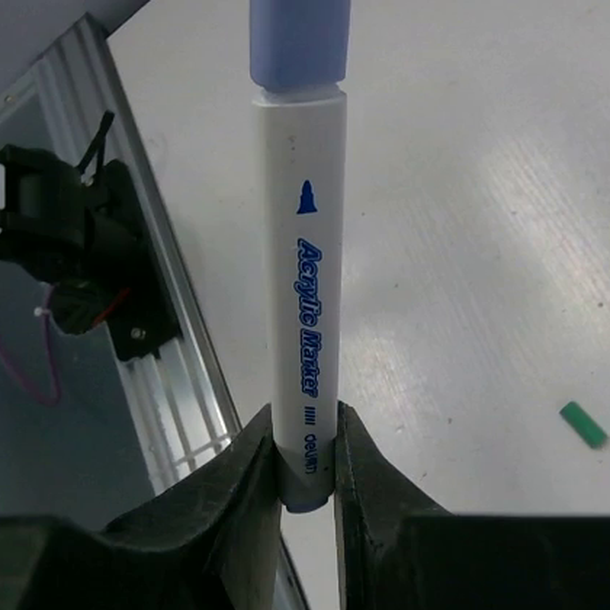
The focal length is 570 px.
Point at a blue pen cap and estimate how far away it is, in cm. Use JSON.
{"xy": [297, 35], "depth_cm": 7.0}
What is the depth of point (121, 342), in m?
0.528
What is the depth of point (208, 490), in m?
0.090
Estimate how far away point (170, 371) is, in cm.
51.0
